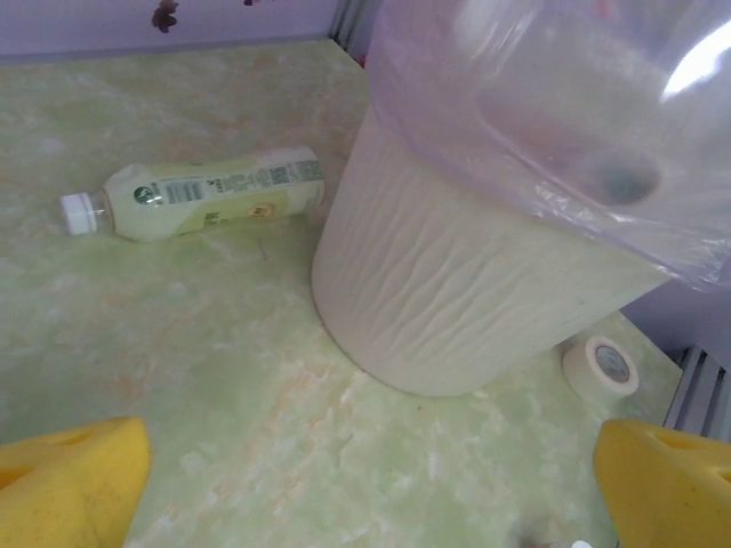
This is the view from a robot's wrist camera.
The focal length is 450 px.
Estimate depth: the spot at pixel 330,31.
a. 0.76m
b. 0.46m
a. 0.76m
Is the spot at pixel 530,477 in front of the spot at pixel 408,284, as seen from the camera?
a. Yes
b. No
b. No
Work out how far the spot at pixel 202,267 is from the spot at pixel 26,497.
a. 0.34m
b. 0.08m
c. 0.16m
a. 0.34m
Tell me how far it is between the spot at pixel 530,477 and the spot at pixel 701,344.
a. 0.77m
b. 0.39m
b. 0.39m
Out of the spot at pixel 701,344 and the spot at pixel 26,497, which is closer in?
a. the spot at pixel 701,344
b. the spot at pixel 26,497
b. the spot at pixel 26,497
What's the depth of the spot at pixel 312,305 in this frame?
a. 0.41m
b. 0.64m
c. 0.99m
a. 0.41m
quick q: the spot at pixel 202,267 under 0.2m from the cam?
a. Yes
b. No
b. No
